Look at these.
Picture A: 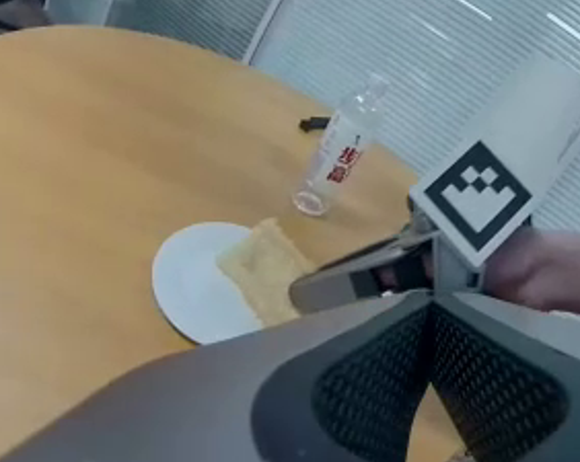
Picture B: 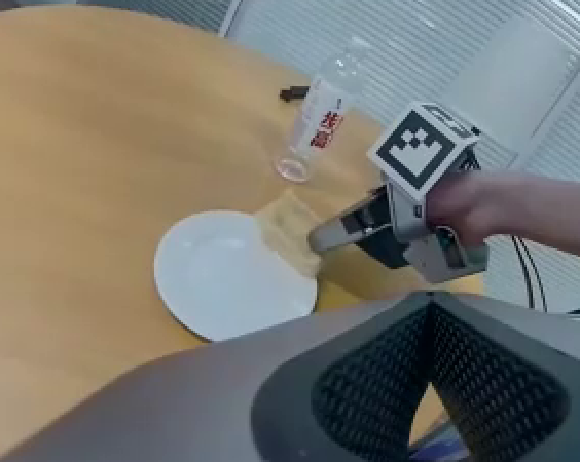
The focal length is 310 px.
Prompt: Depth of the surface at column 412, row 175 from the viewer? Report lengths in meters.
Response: Approximately 0.240 meters.

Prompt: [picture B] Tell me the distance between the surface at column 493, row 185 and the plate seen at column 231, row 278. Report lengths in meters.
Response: roughly 0.259 meters

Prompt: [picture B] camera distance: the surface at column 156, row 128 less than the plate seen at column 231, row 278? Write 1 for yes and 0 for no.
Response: 0

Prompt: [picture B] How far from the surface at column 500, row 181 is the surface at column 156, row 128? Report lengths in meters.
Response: I get 0.443 meters.

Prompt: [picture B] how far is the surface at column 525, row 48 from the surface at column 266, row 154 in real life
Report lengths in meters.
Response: Just about 0.425 meters.

